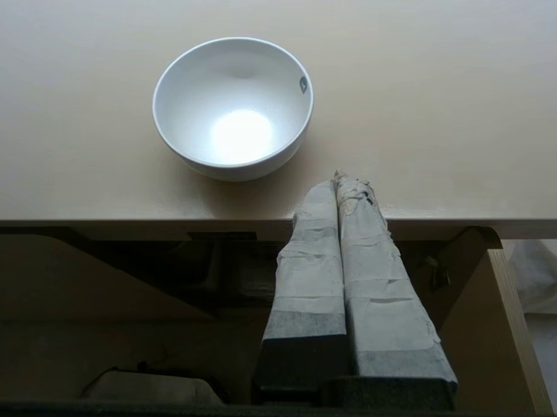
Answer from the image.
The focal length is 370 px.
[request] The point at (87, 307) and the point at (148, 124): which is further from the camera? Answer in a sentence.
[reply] My answer is the point at (87, 307).
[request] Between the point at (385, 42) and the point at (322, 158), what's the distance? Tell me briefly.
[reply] 14.2 cm
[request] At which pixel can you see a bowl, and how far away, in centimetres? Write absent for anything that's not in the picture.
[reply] (232, 107), 32.4 cm
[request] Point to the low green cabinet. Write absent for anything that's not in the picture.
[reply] absent
